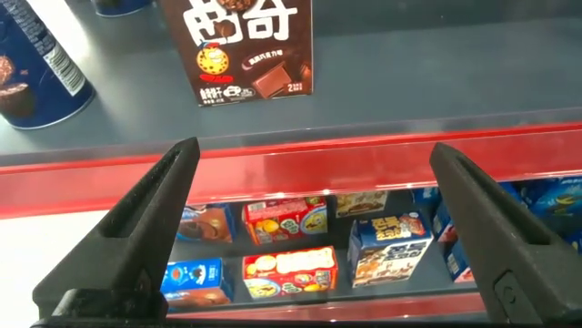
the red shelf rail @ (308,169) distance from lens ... 8.6 inches
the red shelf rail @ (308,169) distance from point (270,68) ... 3.1 inches
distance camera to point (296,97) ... 9.6 inches
